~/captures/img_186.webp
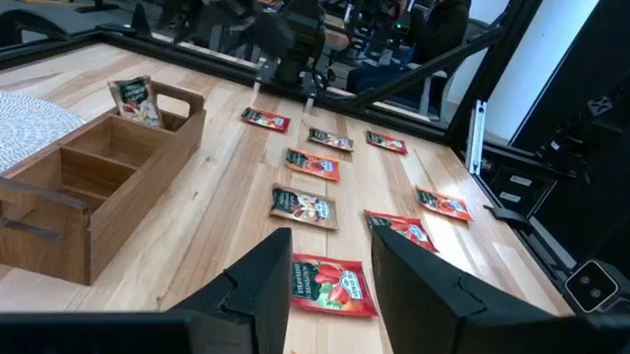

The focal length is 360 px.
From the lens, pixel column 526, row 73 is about 2974 millimetres away.
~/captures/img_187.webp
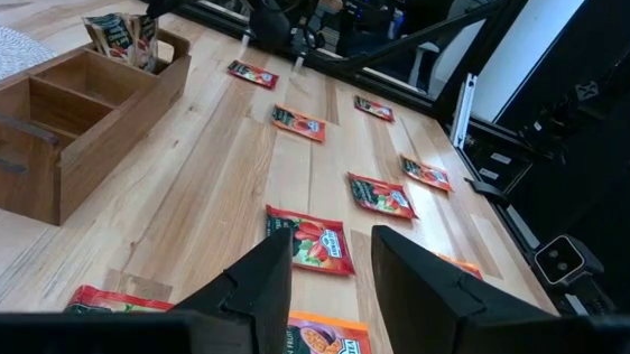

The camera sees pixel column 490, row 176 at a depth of 851 millimetres.
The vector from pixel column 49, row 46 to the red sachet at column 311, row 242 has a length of 369 millimetres.
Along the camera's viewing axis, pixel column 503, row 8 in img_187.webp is 682 millimetres out.
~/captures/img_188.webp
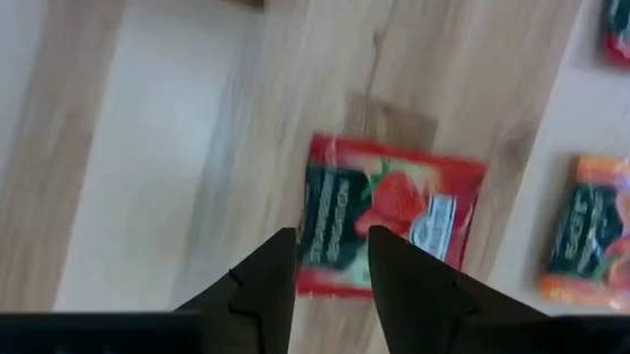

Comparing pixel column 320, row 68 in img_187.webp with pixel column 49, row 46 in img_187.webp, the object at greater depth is pixel column 320, row 68 in img_187.webp.
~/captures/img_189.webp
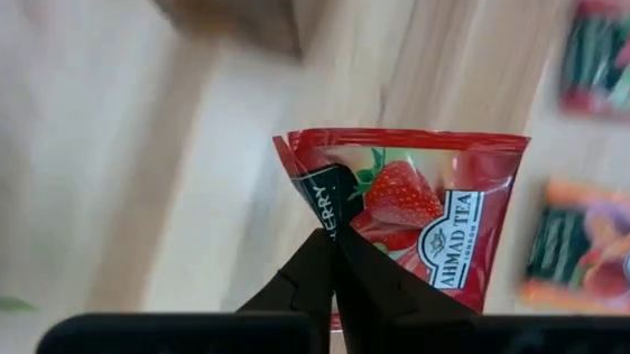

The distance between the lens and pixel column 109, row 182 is 204 millimetres.
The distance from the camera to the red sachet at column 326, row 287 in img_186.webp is 304 millimetres.
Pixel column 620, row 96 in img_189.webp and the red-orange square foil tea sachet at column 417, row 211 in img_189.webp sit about 166 millimetres from each other.
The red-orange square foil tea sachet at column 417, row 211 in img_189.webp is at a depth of 110 millimetres.
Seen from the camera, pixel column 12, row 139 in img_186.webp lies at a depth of 334 millimetres.
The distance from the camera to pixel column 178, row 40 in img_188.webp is 137 millimetres.
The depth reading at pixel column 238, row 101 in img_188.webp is 142 millimetres.
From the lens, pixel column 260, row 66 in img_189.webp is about 204 millimetres away.
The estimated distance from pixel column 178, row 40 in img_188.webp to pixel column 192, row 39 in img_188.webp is 5 millimetres.
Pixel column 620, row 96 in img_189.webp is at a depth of 197 millimetres.
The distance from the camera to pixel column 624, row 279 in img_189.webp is 194 millimetres.
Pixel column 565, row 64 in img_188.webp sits 157 millimetres from the camera.
